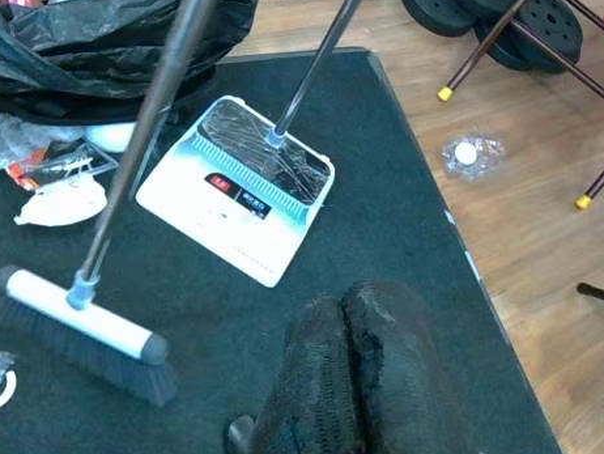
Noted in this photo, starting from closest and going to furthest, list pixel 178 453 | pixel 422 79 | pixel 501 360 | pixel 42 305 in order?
pixel 42 305 < pixel 178 453 < pixel 501 360 < pixel 422 79

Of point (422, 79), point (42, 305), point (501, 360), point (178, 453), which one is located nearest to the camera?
point (42, 305)

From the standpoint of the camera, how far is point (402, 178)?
1.00 metres

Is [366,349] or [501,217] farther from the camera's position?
[501,217]

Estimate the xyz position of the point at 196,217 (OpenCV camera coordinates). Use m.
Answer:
(-0.162, -0.014, 0.818)

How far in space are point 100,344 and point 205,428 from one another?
0.640 feet

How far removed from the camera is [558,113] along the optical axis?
4.089 feet

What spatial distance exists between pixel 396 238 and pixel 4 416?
2.114 ft

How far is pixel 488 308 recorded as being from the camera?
0.96m

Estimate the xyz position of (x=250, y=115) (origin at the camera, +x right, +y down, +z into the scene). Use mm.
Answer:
(-83, -180, 850)

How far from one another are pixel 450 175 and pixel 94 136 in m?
0.66

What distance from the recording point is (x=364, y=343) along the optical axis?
78 millimetres

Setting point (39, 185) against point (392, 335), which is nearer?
point (392, 335)

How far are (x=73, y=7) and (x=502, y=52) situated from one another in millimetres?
947

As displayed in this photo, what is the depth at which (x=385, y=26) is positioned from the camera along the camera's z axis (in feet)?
3.75

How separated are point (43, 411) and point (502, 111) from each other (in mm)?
1053

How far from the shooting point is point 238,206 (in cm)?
84.7

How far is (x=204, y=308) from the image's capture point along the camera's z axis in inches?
30.72

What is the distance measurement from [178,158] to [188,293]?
0.707 feet

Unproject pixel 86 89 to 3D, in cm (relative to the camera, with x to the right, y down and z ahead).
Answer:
(-26.8, -17.2, 66.1)

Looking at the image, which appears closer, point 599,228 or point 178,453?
point 178,453

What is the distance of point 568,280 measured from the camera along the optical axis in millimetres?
1063

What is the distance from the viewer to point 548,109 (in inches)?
48.69
